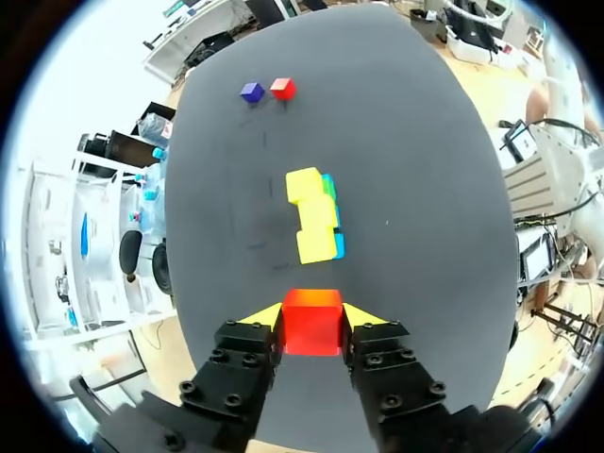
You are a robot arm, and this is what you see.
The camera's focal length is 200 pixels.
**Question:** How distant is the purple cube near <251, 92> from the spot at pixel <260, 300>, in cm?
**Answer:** ~37.3 centimetres

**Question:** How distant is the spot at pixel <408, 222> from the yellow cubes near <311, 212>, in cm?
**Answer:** ~14.1 centimetres

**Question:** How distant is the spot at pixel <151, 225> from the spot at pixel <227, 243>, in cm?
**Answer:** ~111.0 centimetres

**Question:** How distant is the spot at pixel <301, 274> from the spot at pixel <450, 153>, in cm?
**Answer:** ~29.0 centimetres

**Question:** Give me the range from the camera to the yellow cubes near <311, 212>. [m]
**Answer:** ~0.188 metres

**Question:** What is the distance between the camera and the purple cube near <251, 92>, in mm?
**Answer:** ~293 millimetres

